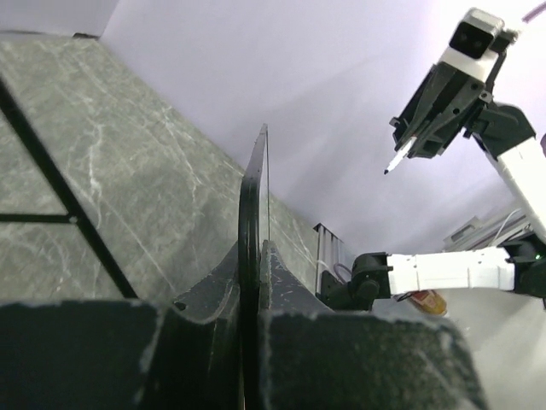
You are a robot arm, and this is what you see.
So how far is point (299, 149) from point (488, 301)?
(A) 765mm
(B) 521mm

(A)

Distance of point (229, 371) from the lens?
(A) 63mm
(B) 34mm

(A)

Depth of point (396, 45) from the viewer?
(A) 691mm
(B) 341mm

(A)

